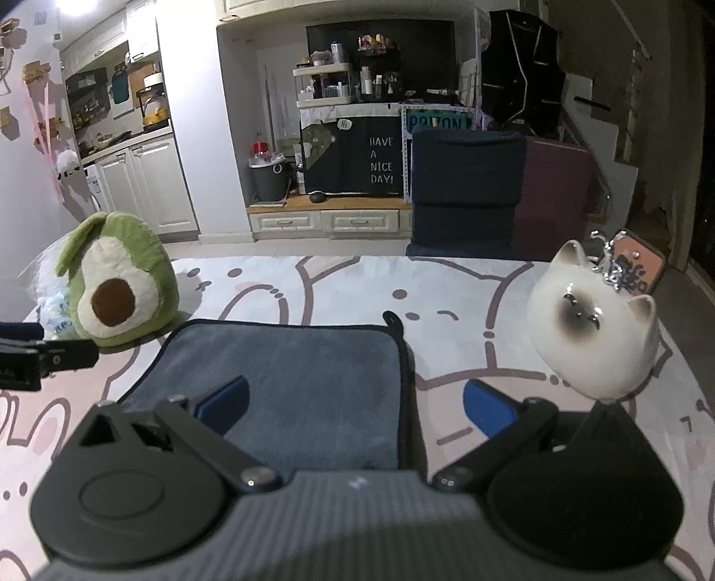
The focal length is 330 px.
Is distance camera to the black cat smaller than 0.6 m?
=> This image doesn't seem to have a black cat in it.
How far from the camera would you say the white ceramic cat is in metres? Reply in plain English.
=> The depth is 0.253 m.
